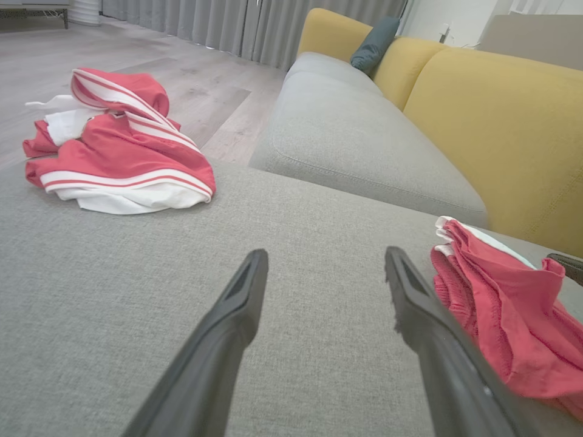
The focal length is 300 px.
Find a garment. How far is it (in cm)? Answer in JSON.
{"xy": [129, 165], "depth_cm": 27.9}
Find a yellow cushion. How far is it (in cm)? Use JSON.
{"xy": [577, 149], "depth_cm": 57.5}
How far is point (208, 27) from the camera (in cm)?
312.8
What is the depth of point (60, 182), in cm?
24.8
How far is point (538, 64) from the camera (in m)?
0.809
